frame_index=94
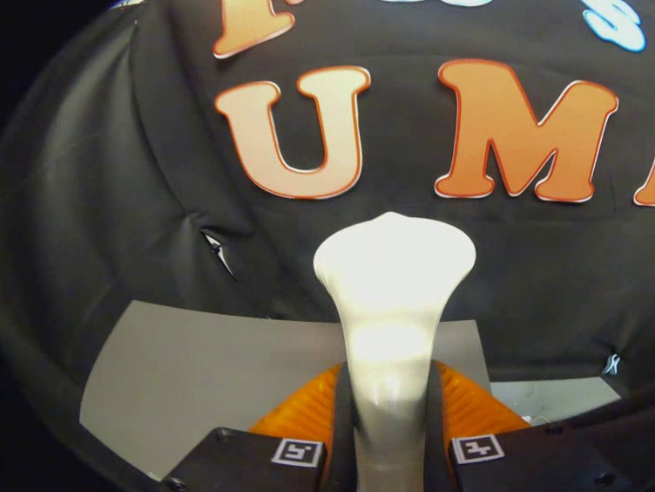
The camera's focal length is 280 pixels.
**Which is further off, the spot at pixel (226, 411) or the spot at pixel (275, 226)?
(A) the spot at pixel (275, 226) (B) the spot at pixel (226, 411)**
A

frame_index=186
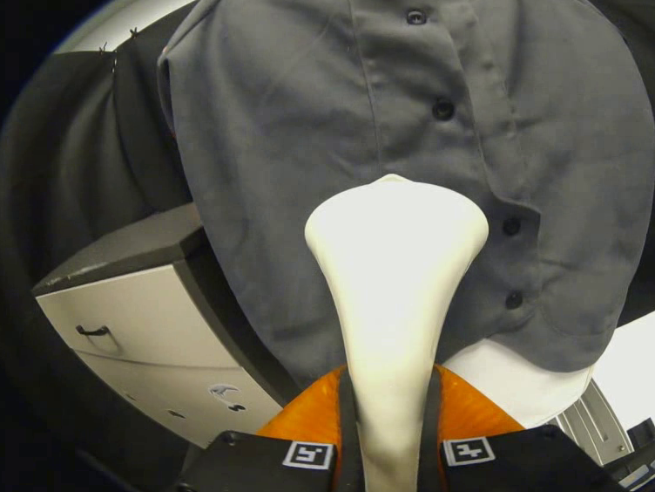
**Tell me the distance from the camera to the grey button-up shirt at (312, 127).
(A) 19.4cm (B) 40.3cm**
A

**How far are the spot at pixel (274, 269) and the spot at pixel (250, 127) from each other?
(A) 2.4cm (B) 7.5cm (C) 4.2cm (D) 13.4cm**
D

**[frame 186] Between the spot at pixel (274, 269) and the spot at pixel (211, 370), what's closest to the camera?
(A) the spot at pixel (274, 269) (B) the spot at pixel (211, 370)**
A

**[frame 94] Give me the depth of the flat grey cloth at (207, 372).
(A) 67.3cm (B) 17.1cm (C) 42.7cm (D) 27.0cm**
D

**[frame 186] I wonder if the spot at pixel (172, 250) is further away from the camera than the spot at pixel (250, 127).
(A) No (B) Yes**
B

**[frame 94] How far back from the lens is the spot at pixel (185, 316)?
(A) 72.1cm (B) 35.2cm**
B

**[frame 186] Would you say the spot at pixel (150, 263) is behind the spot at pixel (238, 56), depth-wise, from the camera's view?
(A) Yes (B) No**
A

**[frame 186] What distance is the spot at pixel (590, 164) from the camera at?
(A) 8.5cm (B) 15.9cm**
B

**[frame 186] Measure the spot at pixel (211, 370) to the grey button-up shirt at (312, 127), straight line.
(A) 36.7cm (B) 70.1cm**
A

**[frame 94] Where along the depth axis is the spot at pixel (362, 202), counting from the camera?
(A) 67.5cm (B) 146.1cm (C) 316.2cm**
A

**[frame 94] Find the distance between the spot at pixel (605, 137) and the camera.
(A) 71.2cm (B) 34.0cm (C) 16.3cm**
B

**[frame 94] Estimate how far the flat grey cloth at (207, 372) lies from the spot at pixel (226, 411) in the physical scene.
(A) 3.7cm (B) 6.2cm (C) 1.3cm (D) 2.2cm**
B

